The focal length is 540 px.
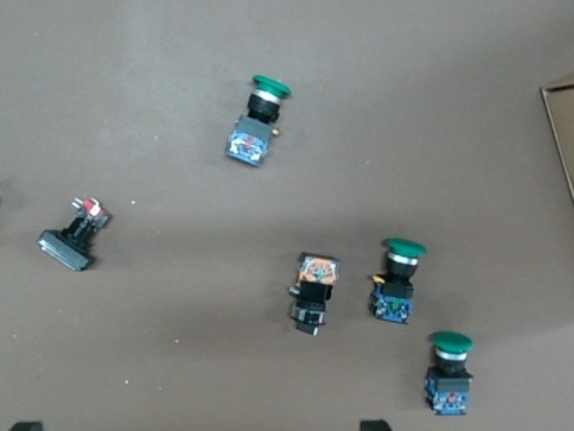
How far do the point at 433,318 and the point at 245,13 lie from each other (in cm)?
35.1

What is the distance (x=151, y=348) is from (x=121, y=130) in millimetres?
217

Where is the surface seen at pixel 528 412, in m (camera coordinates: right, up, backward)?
(0.254, -0.208, -0.581)

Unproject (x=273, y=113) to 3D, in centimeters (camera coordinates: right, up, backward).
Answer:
(-1.3, 9.2, -49.9)

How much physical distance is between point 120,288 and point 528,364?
427mm

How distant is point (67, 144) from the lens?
50.1 centimetres

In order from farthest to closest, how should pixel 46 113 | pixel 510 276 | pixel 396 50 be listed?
pixel 510 276 → pixel 396 50 → pixel 46 113

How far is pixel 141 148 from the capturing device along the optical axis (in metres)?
0.509

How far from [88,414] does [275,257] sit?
0.252m

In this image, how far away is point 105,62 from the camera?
19.60 inches

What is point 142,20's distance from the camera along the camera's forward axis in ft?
1.635

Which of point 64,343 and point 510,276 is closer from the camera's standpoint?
point 64,343

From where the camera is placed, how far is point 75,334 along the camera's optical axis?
1.703ft

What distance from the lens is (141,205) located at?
0.514m

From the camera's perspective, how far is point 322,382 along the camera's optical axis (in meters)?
0.552

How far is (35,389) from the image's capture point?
519 millimetres

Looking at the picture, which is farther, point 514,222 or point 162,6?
point 514,222

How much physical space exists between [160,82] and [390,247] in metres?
0.270

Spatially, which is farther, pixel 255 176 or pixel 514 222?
pixel 514 222

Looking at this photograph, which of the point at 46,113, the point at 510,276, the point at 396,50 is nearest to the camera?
the point at 46,113

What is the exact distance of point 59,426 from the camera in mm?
526

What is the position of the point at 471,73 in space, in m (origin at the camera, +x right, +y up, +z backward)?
(0.175, 0.135, -0.539)

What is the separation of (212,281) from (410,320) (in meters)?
0.205
